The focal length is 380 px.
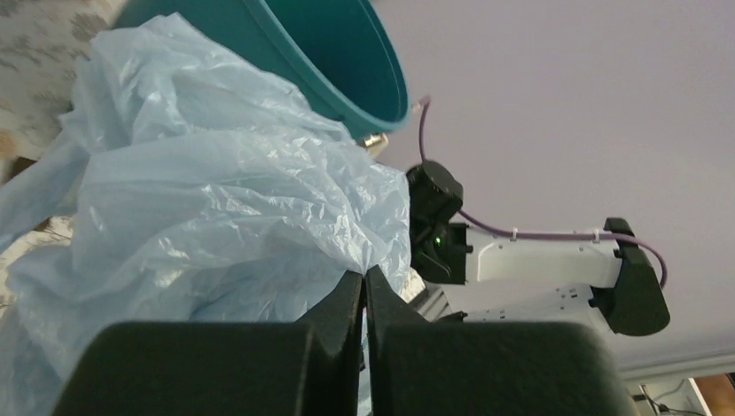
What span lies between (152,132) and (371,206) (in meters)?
0.091

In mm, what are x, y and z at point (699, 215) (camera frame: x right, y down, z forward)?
(626, 15, 704)

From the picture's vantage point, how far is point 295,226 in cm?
14.0

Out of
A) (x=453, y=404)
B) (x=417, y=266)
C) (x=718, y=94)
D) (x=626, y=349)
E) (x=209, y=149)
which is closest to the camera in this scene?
(x=453, y=404)

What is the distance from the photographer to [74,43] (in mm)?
418

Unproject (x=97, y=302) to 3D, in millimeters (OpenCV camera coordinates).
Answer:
(-99, 34, 138)

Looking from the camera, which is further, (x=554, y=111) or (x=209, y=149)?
(x=554, y=111)

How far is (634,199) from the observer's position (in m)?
0.746

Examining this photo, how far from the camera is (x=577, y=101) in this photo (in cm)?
76.8

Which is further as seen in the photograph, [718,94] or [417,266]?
[718,94]

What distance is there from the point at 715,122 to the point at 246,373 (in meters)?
0.920

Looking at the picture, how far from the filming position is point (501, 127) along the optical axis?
84.1cm

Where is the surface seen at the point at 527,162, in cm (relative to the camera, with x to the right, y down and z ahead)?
(34.8, -9.8, 82.6)

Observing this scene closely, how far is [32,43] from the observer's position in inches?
15.05

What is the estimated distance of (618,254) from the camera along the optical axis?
1.447 ft

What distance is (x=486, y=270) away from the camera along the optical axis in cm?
48.6

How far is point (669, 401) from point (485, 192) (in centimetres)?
71.7

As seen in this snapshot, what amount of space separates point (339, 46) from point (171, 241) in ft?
1.253

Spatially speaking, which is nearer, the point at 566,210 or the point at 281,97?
the point at 281,97

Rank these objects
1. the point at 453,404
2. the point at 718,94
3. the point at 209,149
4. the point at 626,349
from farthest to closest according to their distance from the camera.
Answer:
the point at 626,349
the point at 718,94
the point at 209,149
the point at 453,404

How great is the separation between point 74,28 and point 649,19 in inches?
35.54

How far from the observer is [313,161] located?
6.30 inches

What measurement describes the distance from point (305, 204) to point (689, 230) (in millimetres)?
855
